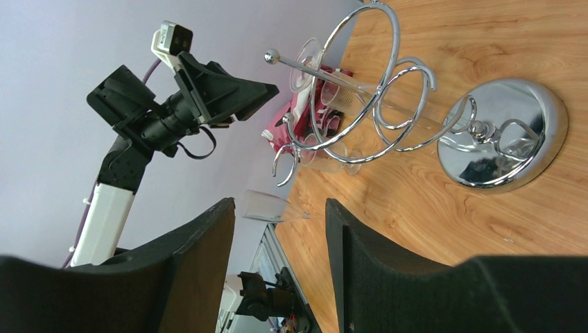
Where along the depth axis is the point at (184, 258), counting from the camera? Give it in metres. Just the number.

0.078

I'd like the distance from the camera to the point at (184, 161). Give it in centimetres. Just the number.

82.8

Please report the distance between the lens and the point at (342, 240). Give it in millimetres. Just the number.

94

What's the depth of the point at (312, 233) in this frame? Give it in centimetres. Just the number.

72.2

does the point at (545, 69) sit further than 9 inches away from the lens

yep

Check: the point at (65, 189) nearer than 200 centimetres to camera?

yep

